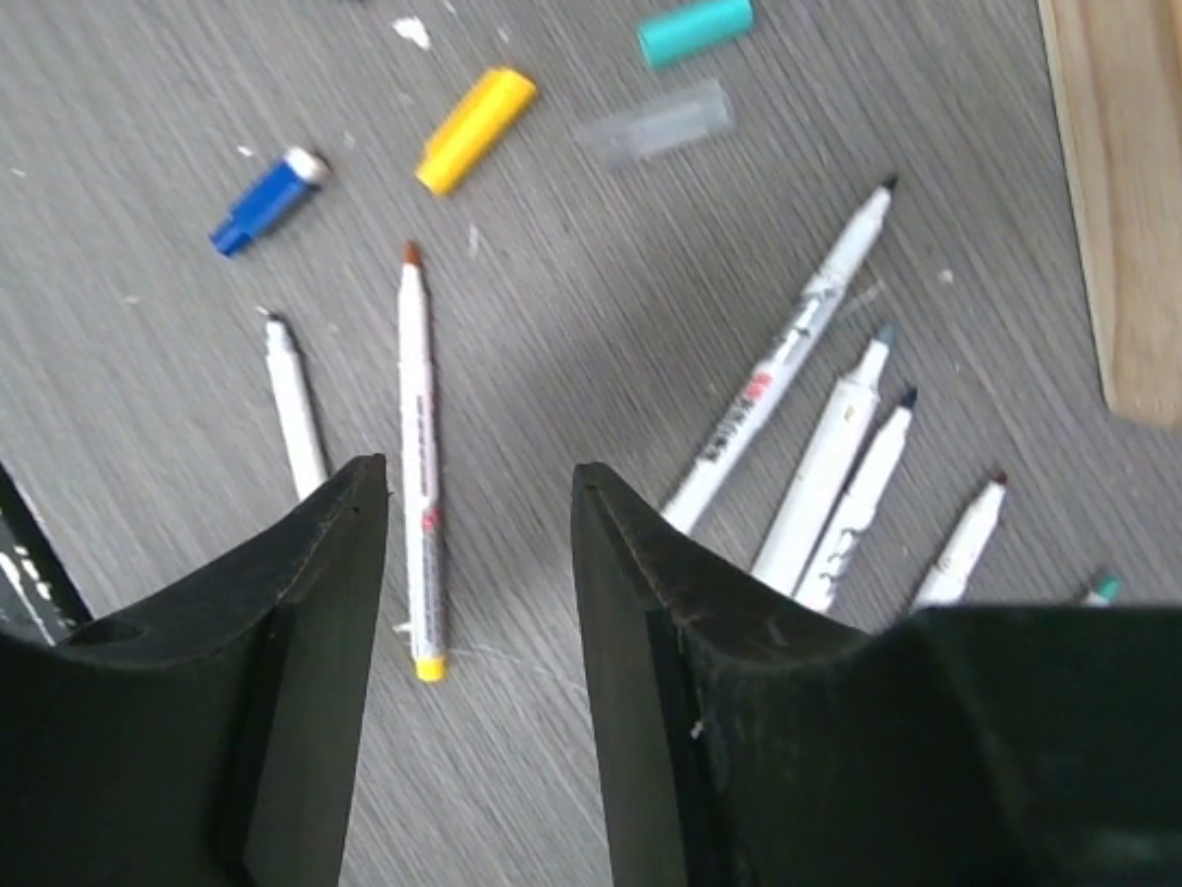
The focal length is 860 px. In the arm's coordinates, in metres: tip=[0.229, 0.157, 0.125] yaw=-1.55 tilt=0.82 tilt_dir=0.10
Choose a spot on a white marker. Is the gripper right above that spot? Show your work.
White marker: at (827, 289)
Going straight down, the gripper lands at: (518, 414)
Gap right in the picture ≈ 0.088 m
Gap up in the picture ≈ 0.037 m
Picture right, in the arm's axes = (cos(yaw), sin(yaw)) = (cos(-1.55), sin(-1.55)) = (0.021, -1.000)
Picture up, in the arm's axes = (-sin(yaw), cos(yaw)) = (1.000, 0.021)
Move = gap right · picture right + gap up · picture up = 0.088 · (0.021, -1.000) + 0.037 · (1.000, 0.021) = (0.039, -0.087) m
New position = tip + move = (0.229, 0.157) + (0.039, -0.087) = (0.268, 0.070) m
Length of the move = √(0.039² + (-0.087)²) = 0.095 m
Lined up (within 0.02 m)? 0.095 ≥ 0.02, so no
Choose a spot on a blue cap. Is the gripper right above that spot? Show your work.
Blue cap: at (671, 35)
Going straight down, the gripper lands at: (518, 414)
Gap right in the picture ≈ 0.044 m
Gap up in the picture ≈ 0.108 m
Picture right, in the arm's axes = (cos(yaw), sin(yaw)) = (cos(-1.55), sin(-1.55)) = (0.021, -1.000)
Picture up, in the arm's axes = (-sin(yaw), cos(yaw)) = (1.000, 0.021)
Move = gap right · picture right + gap up · picture up = 0.044 · (0.021, -1.000) + 0.108 · (1.000, 0.021) = (0.109, -0.042) m
New position = tip + move = (0.229, 0.157) + (0.109, -0.042) = (0.338, 0.115) m
Length of the move = √(0.109² + (-0.042)²) = 0.117 m
Lined up (within 0.02 m)? 0.117 ≥ 0.02, so no
